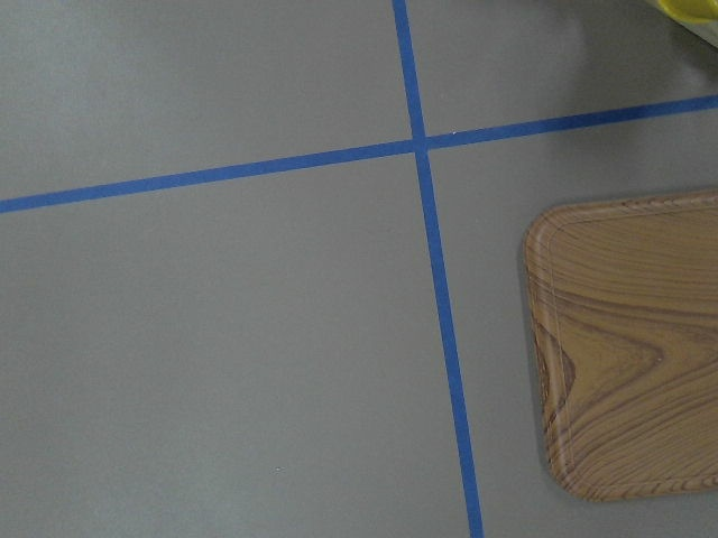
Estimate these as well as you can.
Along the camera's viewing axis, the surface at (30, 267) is 40.6cm out.
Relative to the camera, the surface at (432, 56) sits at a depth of 39.9cm.
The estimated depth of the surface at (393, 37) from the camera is 40.0cm.
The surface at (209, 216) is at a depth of 40.2cm.
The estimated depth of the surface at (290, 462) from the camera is 39.7cm.
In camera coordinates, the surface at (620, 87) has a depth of 39.3cm.
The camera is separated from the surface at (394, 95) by 39.9cm.
